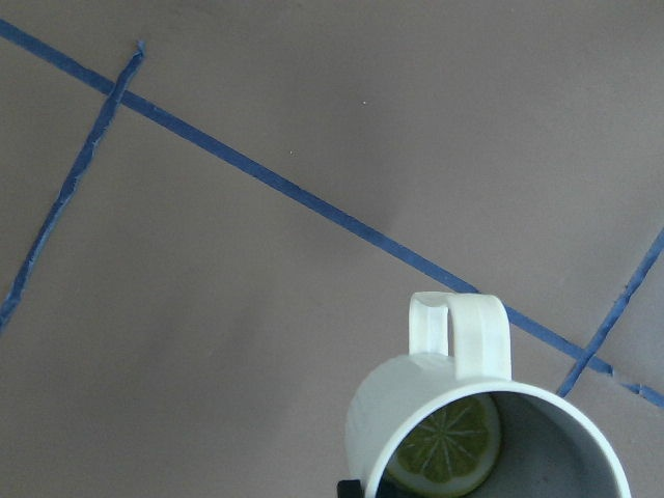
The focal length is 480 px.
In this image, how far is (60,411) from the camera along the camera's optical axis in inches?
14.07

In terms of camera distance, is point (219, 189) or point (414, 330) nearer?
point (414, 330)

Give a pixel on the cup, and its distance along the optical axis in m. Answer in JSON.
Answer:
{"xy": [415, 416], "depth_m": 0.156}

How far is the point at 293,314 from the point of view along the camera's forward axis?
358 mm

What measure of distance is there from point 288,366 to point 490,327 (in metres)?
0.223

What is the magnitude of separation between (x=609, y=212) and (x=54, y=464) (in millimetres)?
461

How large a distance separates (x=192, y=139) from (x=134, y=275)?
0.105 meters

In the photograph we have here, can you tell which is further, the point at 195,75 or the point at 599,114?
the point at 599,114

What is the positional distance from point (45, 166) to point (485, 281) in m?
0.323

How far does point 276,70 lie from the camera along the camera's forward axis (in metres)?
0.328

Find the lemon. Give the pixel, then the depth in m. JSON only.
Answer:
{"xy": [446, 451], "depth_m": 0.213}

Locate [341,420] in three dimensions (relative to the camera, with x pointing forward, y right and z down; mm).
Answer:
(375, 7, 131)

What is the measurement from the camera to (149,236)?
0.340 metres

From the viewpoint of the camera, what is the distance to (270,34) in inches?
12.73

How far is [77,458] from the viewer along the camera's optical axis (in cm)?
36.4

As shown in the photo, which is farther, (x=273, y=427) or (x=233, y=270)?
(x=273, y=427)

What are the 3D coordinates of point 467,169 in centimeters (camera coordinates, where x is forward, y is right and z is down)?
(35.0, 9.8, -6.0)

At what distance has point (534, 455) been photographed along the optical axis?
0.199 metres

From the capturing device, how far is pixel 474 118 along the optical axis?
34.4 cm
